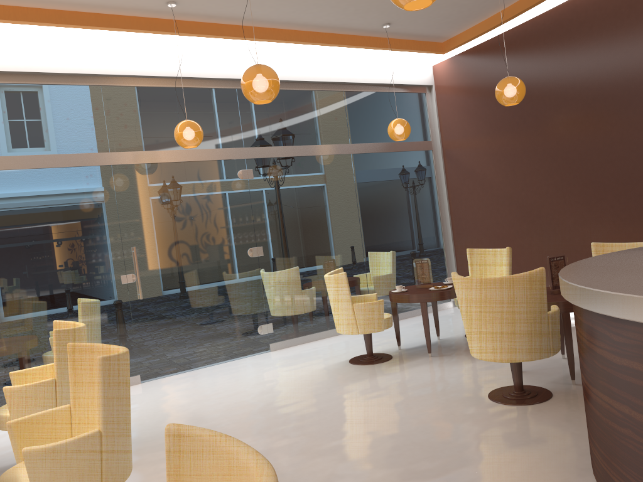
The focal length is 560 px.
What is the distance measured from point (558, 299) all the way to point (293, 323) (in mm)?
3694

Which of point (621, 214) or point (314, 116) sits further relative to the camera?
point (314, 116)

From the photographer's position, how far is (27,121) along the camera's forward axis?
5870 mm

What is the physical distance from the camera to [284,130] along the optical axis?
7.42 metres

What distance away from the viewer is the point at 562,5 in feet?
21.8

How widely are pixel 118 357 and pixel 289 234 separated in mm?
4737

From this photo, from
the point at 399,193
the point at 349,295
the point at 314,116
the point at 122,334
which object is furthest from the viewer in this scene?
the point at 399,193

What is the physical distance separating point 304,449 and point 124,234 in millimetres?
3604

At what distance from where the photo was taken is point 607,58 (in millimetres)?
6188

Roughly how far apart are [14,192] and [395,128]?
443 cm

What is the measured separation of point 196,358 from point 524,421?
406 centimetres

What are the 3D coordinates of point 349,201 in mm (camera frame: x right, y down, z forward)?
(396, -566, 7900)

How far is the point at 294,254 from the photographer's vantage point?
7.41 meters

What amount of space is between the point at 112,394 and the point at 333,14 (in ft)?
17.6

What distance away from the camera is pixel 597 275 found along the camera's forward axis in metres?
2.64

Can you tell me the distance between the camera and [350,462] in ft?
11.5

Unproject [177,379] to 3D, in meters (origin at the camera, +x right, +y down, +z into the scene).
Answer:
(-1.63, 1.57, 6.31)

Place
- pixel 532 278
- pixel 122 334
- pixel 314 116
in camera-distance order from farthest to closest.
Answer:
pixel 314 116 > pixel 122 334 > pixel 532 278

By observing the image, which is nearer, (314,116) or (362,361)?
(362,361)

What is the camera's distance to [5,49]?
5721 mm

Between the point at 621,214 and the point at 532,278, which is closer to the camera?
the point at 532,278

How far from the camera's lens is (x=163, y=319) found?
649 centimetres

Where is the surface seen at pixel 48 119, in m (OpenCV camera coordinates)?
(-2.93, -1.30, 5.98)
